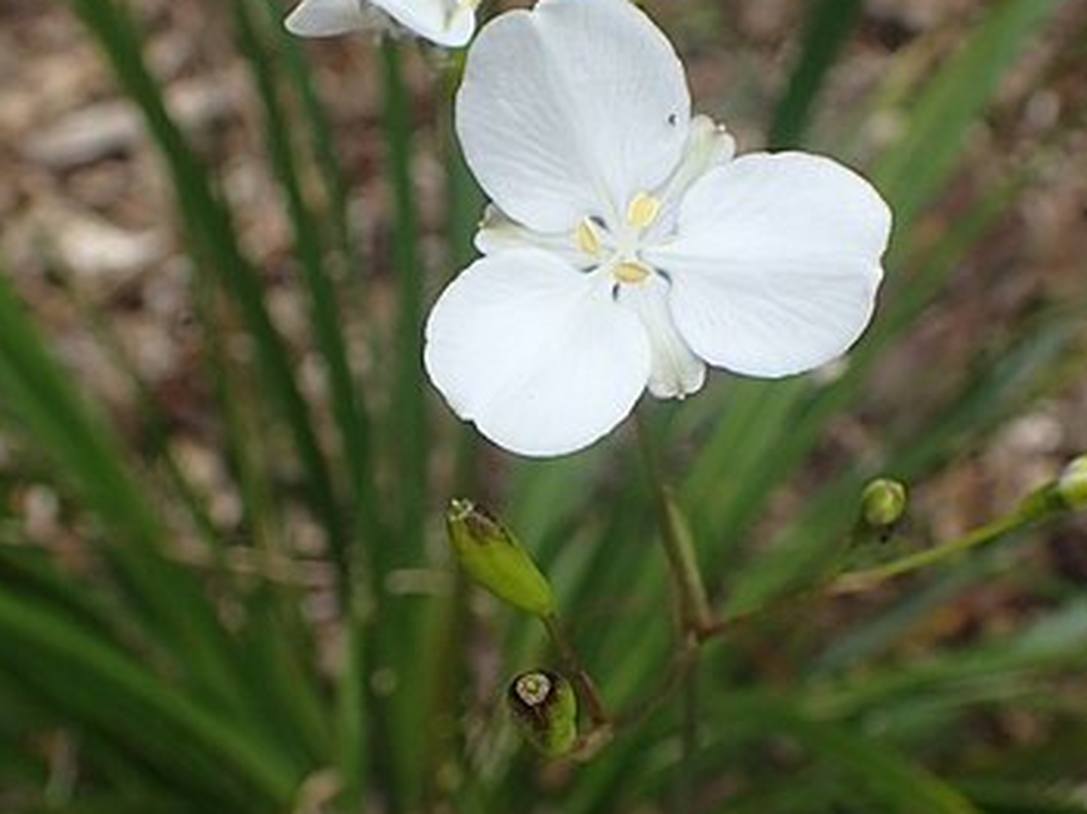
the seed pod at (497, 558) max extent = 0.013 meters
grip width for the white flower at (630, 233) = 0.038 meters
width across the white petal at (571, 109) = 0.020 meters
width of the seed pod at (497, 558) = 0.005 meters
